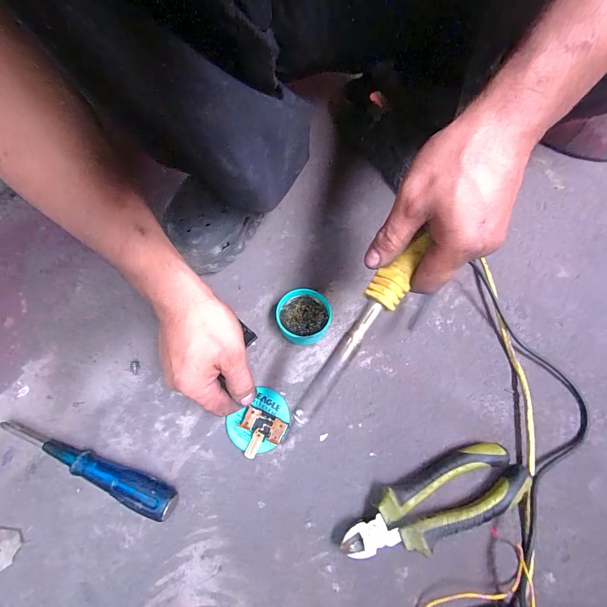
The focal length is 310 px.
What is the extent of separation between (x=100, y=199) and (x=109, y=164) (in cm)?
3.6

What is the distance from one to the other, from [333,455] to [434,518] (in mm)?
103

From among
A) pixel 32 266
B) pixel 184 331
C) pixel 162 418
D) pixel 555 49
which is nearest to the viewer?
pixel 555 49

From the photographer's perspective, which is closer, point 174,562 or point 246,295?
point 174,562

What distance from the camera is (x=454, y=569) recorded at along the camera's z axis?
0.27 meters

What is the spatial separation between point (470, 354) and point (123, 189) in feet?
1.24

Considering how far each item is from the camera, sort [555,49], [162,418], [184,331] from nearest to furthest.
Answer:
1. [555,49]
2. [184,331]
3. [162,418]

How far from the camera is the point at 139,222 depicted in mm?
243

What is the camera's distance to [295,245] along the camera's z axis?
16.56 inches

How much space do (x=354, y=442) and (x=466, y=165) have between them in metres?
0.26

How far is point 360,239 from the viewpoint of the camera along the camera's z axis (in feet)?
1.39

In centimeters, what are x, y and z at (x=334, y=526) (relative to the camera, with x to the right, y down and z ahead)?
(2.9, 20.8, 28.3)

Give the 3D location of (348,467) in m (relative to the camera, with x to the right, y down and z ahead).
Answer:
(0.045, 0.164, 0.304)

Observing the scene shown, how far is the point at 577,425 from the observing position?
0.32 m

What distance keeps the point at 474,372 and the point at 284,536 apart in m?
0.26

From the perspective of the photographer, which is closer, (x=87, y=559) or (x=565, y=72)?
(x=565, y=72)

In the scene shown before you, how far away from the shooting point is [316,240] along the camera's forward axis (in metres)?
0.43

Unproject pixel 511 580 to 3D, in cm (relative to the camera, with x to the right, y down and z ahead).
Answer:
(18.0, 23.9, 25.9)

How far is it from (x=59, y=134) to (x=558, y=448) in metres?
0.51

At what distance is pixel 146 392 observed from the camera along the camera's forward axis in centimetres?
33.6

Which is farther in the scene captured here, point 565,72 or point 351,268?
point 351,268

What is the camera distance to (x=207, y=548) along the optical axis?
0.28 metres

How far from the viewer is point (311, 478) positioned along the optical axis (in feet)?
0.99
